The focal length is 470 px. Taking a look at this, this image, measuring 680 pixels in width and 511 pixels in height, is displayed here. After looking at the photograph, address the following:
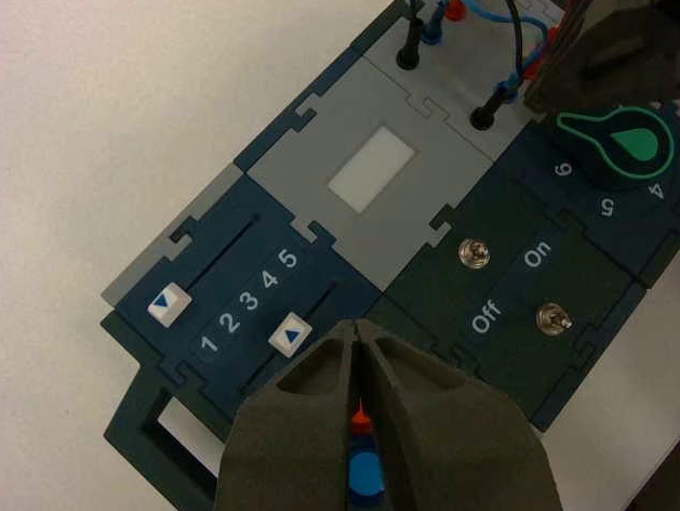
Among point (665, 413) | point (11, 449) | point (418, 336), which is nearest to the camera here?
point (418, 336)

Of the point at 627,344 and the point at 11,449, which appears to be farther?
the point at 627,344

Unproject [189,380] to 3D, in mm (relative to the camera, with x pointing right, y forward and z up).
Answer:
(-74, 227, -61)

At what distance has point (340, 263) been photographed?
0.245 m

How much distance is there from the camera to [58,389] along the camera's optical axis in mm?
299

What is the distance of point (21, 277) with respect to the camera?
0.310m

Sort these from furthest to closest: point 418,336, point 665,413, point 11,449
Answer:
point 665,413, point 11,449, point 418,336

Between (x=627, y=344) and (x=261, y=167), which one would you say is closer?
(x=261, y=167)

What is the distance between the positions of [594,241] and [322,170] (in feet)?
0.500

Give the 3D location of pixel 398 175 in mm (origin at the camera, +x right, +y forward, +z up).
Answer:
(32, 257, 43)

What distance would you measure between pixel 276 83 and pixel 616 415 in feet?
1.103

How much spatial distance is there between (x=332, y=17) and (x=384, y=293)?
237 millimetres

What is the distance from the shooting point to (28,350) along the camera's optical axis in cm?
30.2

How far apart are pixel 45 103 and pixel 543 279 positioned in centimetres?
35.5

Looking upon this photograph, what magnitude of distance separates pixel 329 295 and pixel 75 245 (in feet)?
0.641

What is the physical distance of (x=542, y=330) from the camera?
245 mm

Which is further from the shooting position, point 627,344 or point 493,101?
point 627,344

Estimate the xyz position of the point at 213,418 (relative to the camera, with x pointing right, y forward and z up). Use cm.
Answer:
(-6.2, 22.5, -7.9)

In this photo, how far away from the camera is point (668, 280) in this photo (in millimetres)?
338

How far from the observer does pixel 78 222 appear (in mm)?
320

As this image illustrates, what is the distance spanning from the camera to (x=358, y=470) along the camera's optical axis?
218 millimetres

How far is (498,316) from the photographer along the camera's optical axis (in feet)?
0.806

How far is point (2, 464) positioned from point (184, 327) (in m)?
0.177
